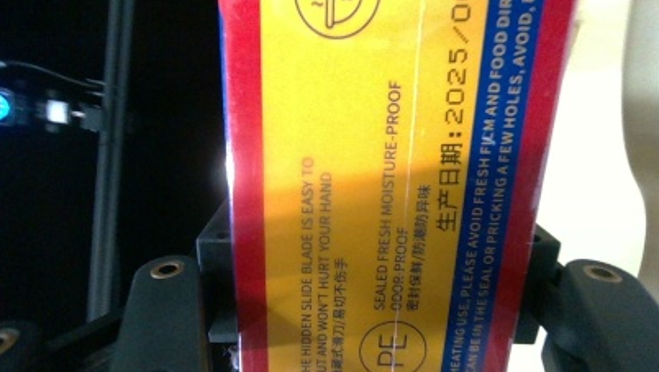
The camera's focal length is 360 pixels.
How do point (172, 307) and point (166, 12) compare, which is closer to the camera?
point (172, 307)
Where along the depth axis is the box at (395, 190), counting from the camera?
~6.5cm
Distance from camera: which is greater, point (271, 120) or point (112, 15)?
point (112, 15)
